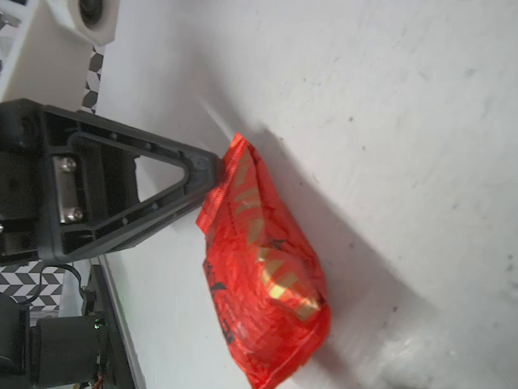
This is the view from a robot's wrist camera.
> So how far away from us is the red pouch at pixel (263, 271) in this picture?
roughly 10.9 centimetres
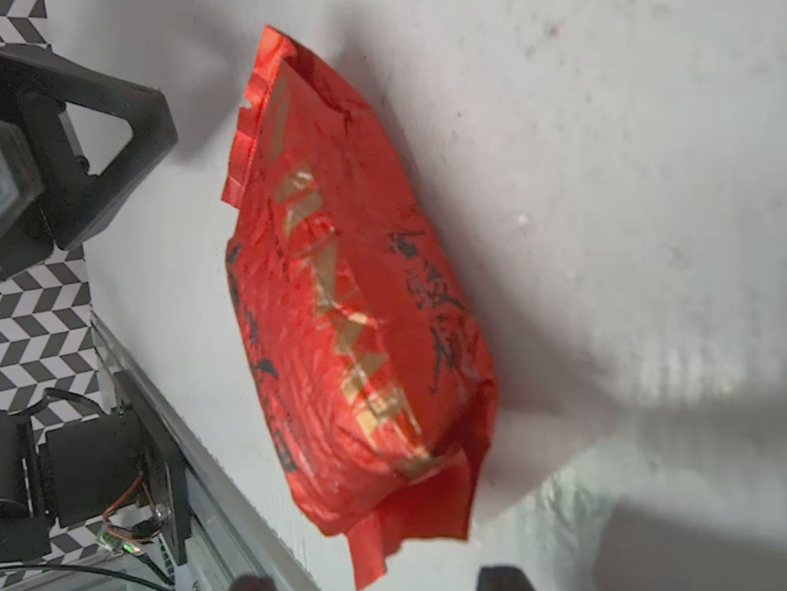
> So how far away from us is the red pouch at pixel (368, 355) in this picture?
roughly 8.7 centimetres
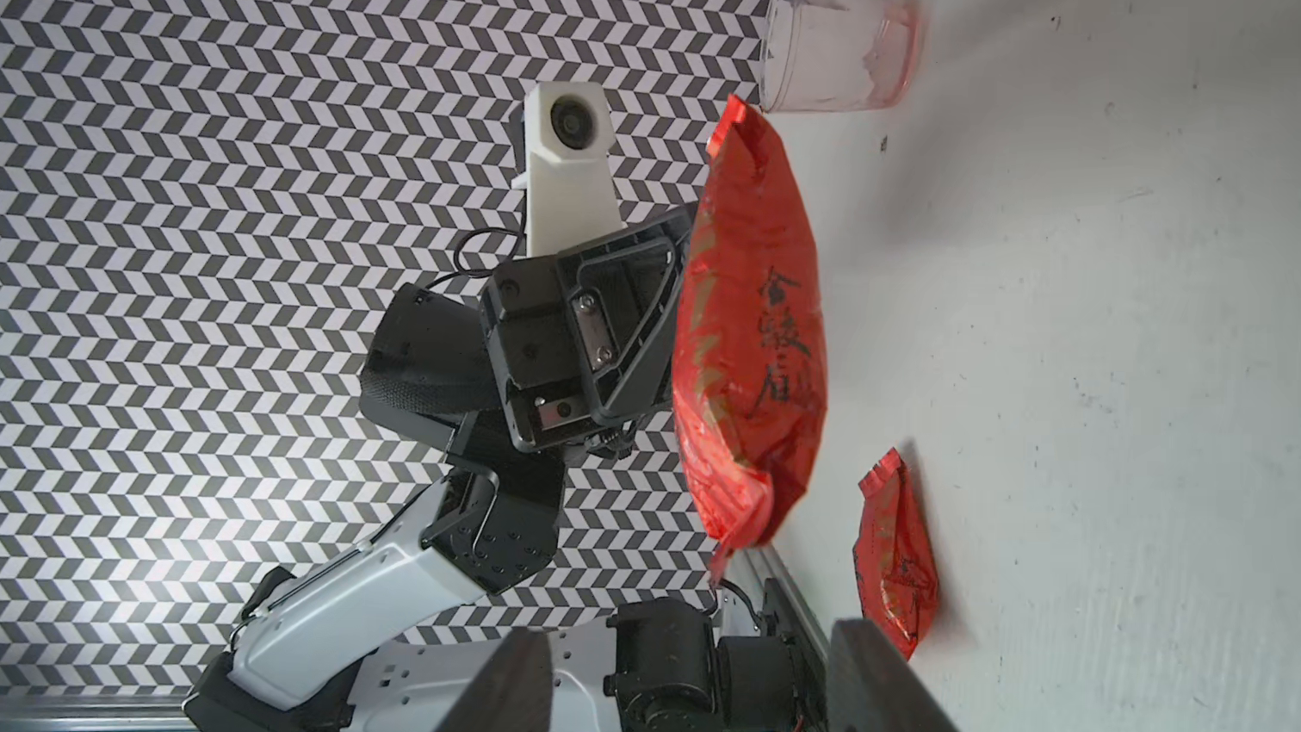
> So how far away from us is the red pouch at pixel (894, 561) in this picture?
roughly 26.5 centimetres
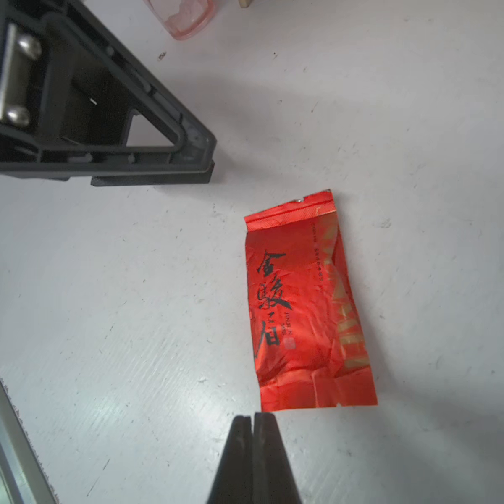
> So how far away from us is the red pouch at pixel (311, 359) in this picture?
roughly 13.1 centimetres
